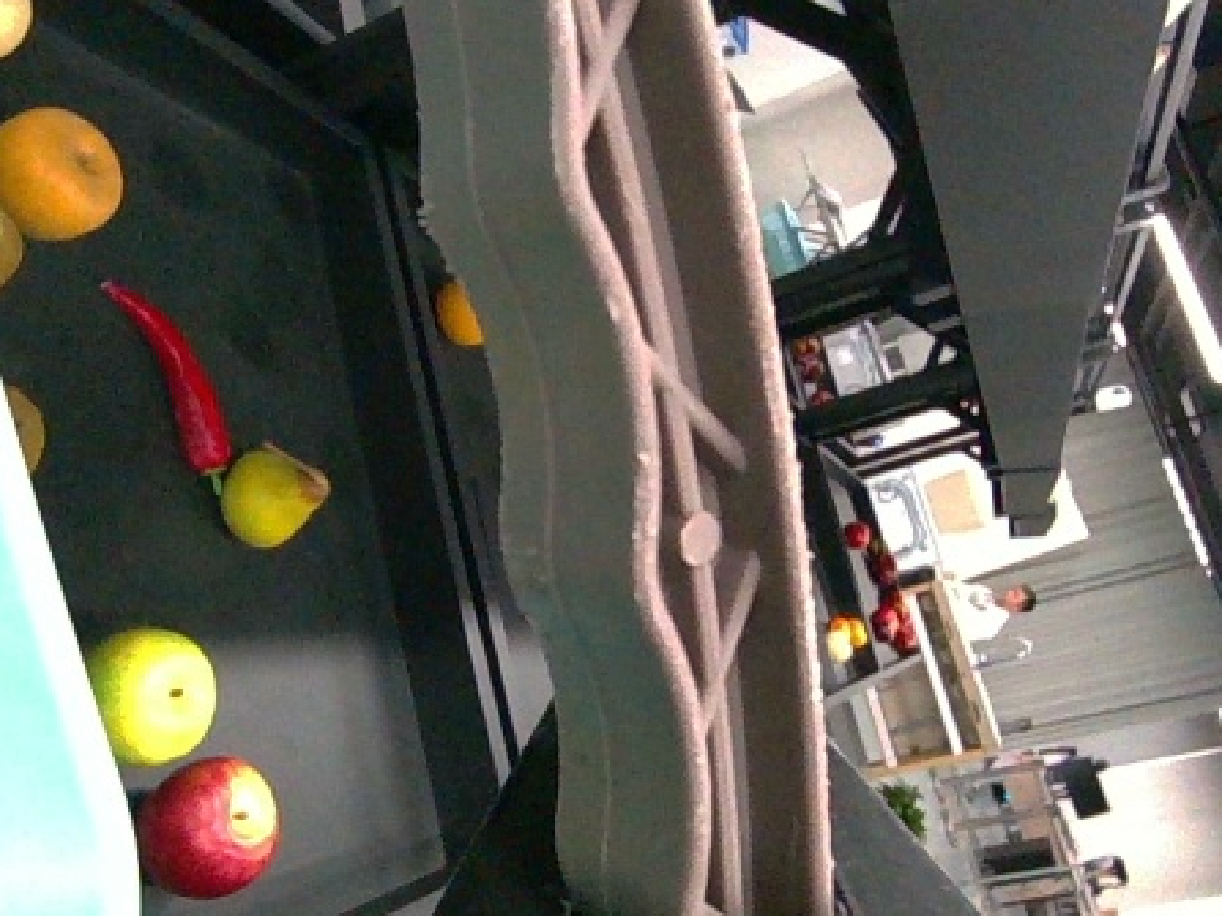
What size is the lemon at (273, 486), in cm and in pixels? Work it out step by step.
Actual span ≈ 6.7 cm
Edge pixels: (232, 533), (296, 462)
Apparent span = √((296 − 232)² + (533 − 462)²) = 96 px
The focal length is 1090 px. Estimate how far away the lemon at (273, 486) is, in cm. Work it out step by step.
Depth = focal length × actual span / apparent span = 1090 × 6.7 / 96 = 76.1 cm
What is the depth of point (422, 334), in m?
1.054
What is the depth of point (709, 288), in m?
0.070
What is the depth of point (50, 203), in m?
0.661
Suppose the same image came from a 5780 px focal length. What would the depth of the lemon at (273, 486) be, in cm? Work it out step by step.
Depth = focal length × actual span / apparent span = 5780 × 6.7 / 96 = 403.4 cm
